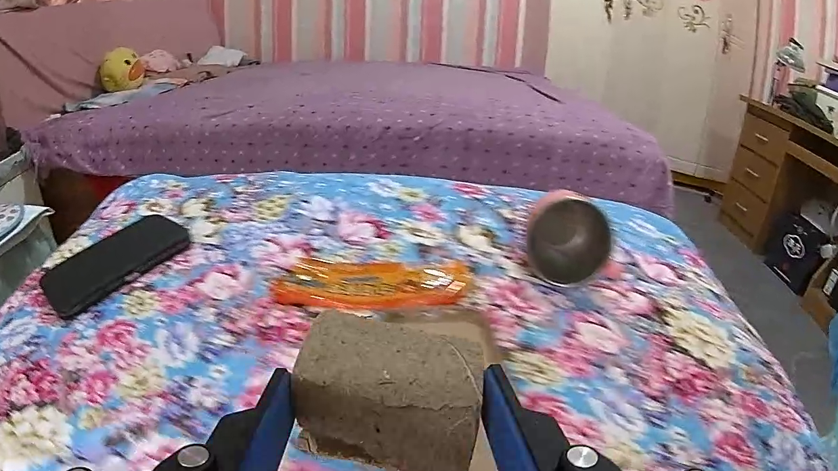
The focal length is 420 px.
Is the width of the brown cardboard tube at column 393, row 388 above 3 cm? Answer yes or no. yes
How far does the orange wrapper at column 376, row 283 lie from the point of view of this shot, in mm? 332
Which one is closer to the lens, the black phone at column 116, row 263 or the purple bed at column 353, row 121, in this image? black phone
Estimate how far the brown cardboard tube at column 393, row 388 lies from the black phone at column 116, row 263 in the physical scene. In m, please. 0.323
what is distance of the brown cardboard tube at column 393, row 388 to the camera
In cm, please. 11.3
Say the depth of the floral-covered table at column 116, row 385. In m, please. 0.228
